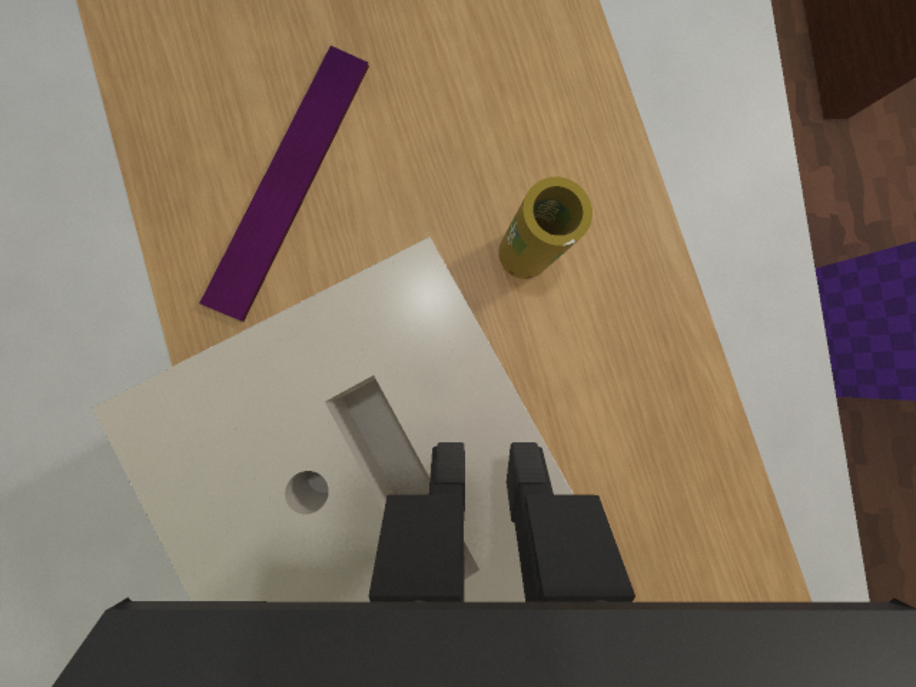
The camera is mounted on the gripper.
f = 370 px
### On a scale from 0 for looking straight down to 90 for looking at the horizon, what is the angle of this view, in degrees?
7 deg

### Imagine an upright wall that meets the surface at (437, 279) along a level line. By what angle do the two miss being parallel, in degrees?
90 deg

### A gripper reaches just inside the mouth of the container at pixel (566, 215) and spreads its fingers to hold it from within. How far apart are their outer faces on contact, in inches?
0.9 inches

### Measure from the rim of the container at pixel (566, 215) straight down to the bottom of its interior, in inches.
2.2 inches

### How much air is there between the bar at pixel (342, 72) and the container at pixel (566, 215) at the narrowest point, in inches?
4.6 inches

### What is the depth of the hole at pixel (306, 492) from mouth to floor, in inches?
1.1 inches

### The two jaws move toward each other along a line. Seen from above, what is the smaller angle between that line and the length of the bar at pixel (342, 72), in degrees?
68 deg

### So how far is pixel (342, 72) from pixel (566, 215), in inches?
6.4 inches

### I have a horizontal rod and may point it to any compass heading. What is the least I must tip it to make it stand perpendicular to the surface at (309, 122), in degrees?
90 deg

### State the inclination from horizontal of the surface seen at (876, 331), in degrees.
90 deg

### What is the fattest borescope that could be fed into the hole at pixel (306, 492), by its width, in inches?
0.7 inches

